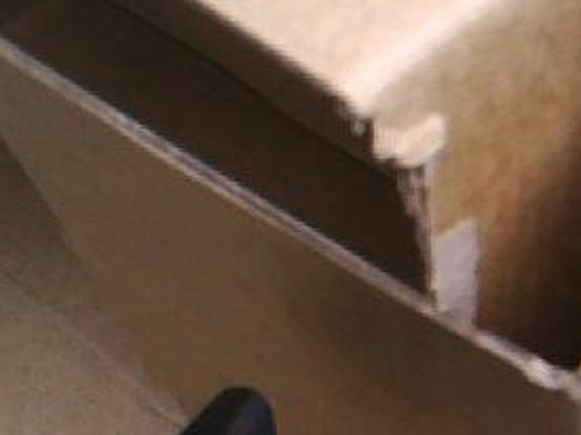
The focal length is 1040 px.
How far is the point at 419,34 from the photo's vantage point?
91 millimetres

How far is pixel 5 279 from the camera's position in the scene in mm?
347

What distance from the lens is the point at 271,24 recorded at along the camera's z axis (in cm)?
9.3

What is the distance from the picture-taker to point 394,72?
8.9 centimetres

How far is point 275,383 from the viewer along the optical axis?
0.528 ft

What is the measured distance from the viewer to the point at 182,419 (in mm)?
307

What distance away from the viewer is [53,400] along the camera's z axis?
1.050ft
